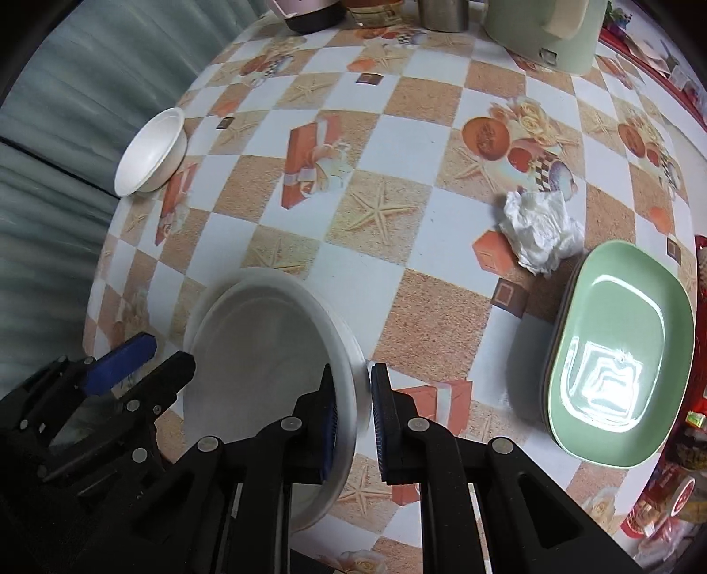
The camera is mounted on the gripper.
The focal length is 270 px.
Of the spot at column 441, row 79 and the crumpled white tissue at column 541, row 232, which lies nearer to the camera?
Answer: The nearer one is the crumpled white tissue at column 541, row 232.
Of the spot at column 408, row 187 and the spot at column 184, row 106, which sits deeper in the scene?
Answer: The spot at column 184, row 106 is further away.
Estimate how far the spot at column 451, row 229 lies from the spot at column 405, row 331 in the physical scene. Round it.
Answer: Around 3 inches, point to point.
How far apart are the spot at column 408, row 187 and the crumpled white tissue at column 541, row 232 in real space, point to point? Round it.
Answer: About 4 inches.
How far away from the viewer does the spot at column 418, row 96 sit? Round it.
Answer: The camera is 8 inches from the spot at column 418, row 96.
What's the distance to the spot at column 545, row 140 from the camera position? Round it.
Answer: It's 6 inches away.
Is the gap between the camera and the spot at column 451, row 229 smaller than 3.8 inches?
Answer: No.
